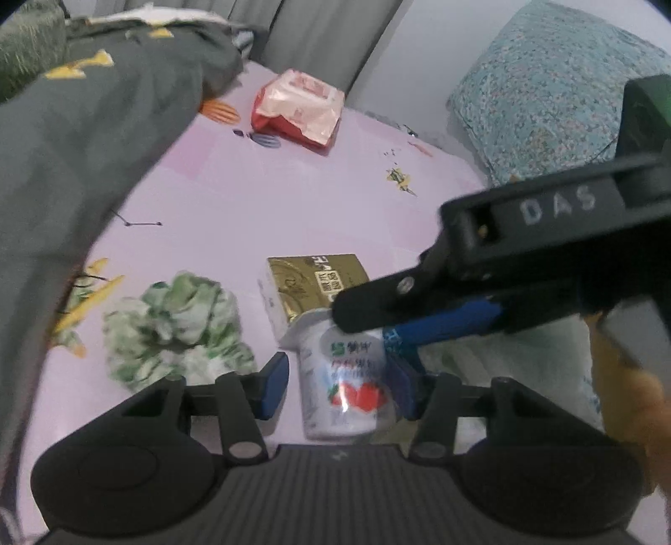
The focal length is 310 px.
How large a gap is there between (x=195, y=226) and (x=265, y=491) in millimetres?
210

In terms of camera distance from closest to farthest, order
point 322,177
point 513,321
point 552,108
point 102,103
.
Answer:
point 513,321
point 102,103
point 322,177
point 552,108

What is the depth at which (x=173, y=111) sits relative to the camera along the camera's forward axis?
0.246m

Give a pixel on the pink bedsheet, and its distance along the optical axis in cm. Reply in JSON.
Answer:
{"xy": [268, 201], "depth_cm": 27.6}

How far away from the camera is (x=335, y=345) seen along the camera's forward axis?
0.520 feet

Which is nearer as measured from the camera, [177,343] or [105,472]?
[105,472]

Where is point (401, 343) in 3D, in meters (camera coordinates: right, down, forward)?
(0.035, 0.034, 0.175)

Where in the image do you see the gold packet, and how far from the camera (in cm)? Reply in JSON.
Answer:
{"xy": [316, 279], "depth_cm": 20.7}

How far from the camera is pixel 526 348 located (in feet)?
0.501

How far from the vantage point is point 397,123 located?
193.7cm

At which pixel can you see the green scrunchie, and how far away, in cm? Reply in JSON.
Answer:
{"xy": [176, 331], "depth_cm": 14.1}

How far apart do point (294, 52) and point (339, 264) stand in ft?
7.402

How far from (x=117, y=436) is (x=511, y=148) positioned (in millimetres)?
1675

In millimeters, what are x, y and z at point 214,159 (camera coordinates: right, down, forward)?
(-125, -124, 275)

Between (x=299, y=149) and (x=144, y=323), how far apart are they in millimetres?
305

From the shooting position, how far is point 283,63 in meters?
1.812

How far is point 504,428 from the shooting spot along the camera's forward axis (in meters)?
0.062

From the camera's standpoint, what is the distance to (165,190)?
21.8 centimetres

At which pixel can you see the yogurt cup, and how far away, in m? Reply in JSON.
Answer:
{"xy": [341, 388], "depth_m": 0.148}

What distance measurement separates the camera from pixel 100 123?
164 millimetres
